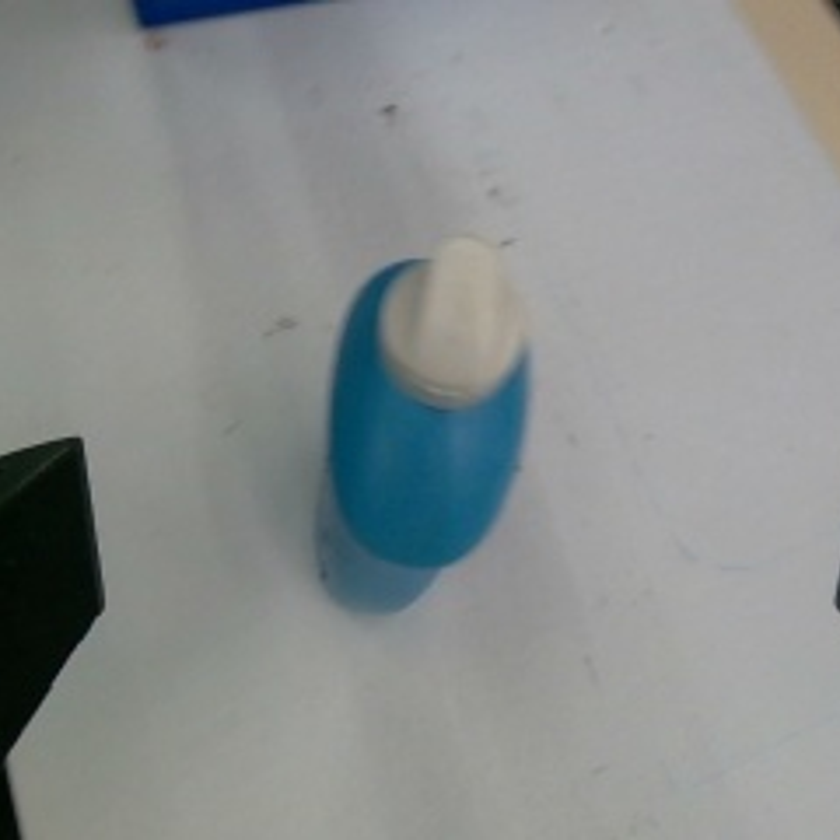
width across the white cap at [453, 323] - 0.032 m
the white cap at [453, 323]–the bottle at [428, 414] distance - 0.026 m
